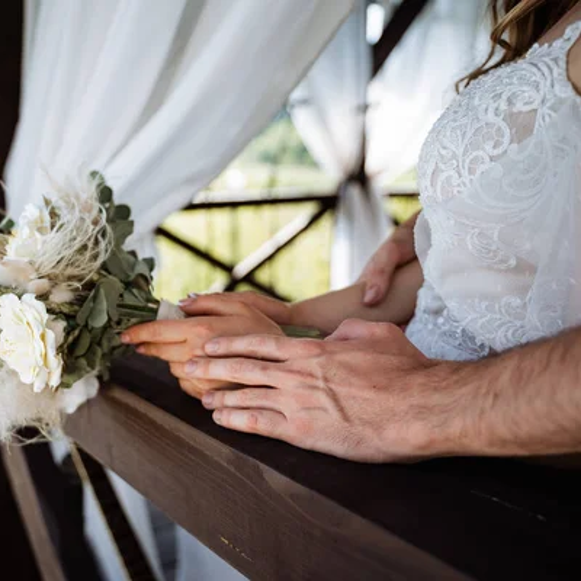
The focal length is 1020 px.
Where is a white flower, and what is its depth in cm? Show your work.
Pixel: (28, 342)
Opposite edges: (10, 294), (45, 387)
Size in the image = √((45 - 10)² + (387 - 294)²) = 99 px
True size ≈ 7.9 cm
Distance from the camera = focal length × true size / size in the image = 1020 × 7.9 / 99 = 81.4 cm
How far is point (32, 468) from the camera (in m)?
1.166
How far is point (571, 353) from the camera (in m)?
0.622
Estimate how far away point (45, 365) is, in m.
0.814
